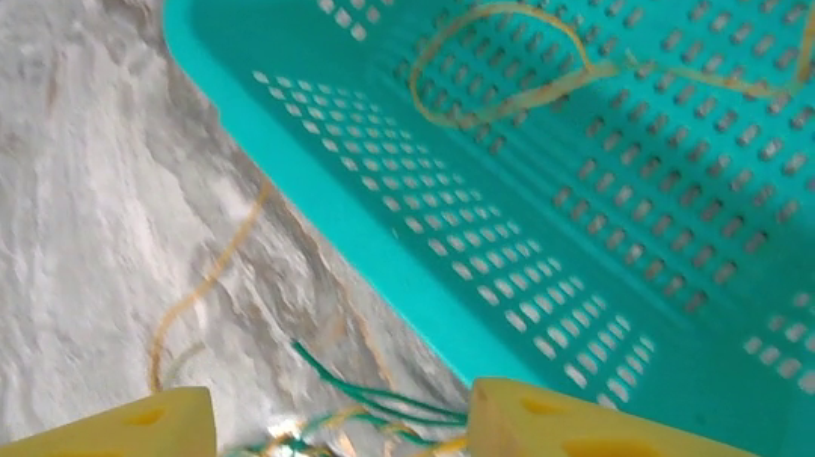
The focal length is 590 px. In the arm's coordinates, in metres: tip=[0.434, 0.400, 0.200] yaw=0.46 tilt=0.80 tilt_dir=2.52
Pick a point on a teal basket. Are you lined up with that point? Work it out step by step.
Teal basket: pixel (605, 245)
Spot straight below the gripper: (457, 377)
Gap right in the picture ≈ 0.038 m
Gap up in the picture ≈ 0.045 m
Picture right, in the arm's axes = (cos(yaw), sin(yaw)) = (cos(0.46), sin(0.46)) = (0.896, 0.444)
Picture up, in the arm's axes = (-sin(yaw), cos(yaw)) = (-0.444, 0.896)
Move = gap right × picture right + gap up × picture up = 0.038 × (0.896, 0.444) + 0.045 × (-0.444, 0.896) = (0.014, 0.057) m
Target = tip + move = (0.434, 0.400) + (0.014, 0.057) = (0.448, 0.457) m
Length of the move = √(0.014² + 0.057²) = 0.059 m
Lined up (within 0.02 m)? 0.059 ≥ 0.02, so no
